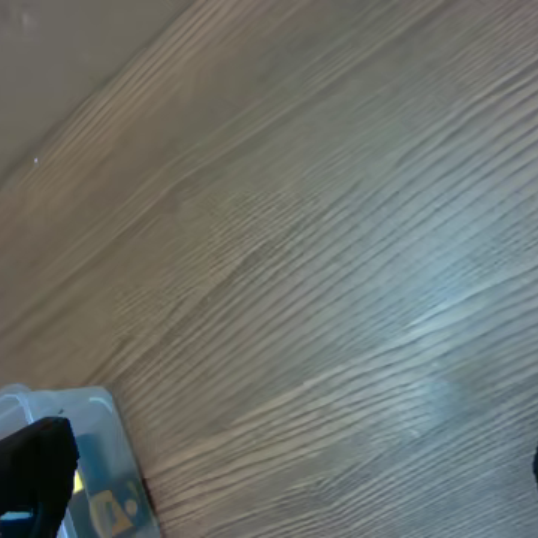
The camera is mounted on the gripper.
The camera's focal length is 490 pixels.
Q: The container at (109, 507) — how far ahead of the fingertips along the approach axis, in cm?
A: Around 21.0 cm.
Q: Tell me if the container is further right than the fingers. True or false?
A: False.
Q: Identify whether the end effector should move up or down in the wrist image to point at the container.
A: Down.
